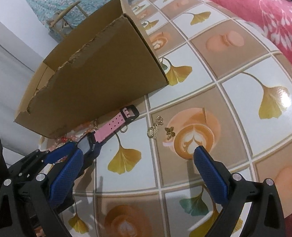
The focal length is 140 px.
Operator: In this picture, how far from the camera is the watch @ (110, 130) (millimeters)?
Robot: Around 201 mm
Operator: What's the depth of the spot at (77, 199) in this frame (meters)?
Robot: Around 0.182 m
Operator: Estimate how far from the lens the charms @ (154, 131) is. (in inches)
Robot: Around 6.9 in
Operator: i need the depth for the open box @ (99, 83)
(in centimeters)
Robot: Around 17.0 cm
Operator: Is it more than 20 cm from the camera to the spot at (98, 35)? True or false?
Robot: False
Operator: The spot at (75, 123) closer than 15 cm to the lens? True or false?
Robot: False
